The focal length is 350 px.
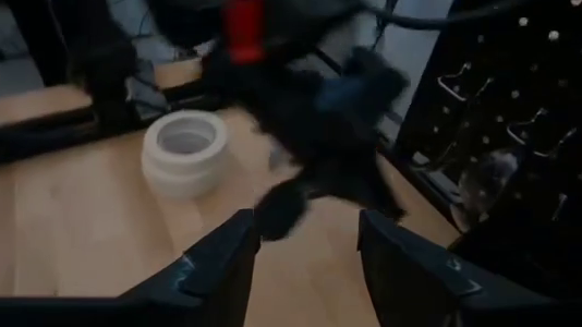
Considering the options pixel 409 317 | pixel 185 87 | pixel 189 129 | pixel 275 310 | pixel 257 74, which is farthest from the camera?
pixel 185 87

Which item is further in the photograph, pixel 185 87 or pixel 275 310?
pixel 185 87

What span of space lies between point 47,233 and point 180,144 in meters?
0.20

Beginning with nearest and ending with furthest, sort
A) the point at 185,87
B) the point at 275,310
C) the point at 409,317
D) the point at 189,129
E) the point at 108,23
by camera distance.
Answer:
the point at 409,317
the point at 275,310
the point at 108,23
the point at 189,129
the point at 185,87

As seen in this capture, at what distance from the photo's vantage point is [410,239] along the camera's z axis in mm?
85

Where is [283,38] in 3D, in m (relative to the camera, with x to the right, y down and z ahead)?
(-0.005, -0.081, 0.229)

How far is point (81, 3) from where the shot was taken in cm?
41.1

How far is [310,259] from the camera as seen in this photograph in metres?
0.43

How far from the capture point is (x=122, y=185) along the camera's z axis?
484mm

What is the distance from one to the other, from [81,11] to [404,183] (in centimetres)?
48.9

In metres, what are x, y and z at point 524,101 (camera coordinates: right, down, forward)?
(0.247, -0.065, 0.383)

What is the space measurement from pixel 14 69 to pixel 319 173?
7.565ft

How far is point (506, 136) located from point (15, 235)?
59.6 cm

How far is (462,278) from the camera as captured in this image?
0.217 feet

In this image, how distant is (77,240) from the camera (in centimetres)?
41.8

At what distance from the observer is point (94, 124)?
0.55 meters

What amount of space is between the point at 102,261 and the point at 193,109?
0.971 ft

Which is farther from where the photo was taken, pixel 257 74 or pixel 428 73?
pixel 428 73

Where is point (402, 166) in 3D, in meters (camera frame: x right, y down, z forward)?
(0.168, 0.004, 0.543)

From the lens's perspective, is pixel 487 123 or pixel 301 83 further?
pixel 487 123

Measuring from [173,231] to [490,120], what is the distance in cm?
40.5

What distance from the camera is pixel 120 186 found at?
0.48 m

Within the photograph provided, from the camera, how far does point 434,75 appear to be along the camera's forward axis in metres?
0.47
